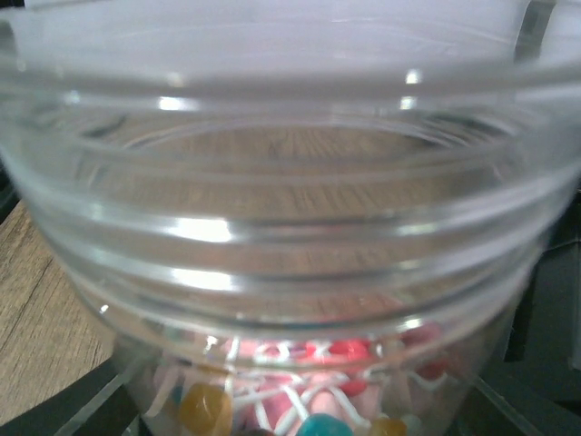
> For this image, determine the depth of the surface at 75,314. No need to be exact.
16 centimeters
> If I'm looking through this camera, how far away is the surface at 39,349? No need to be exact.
15 centimeters
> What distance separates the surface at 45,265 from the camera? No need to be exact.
19 centimeters
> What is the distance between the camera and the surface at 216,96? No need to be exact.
22 centimeters
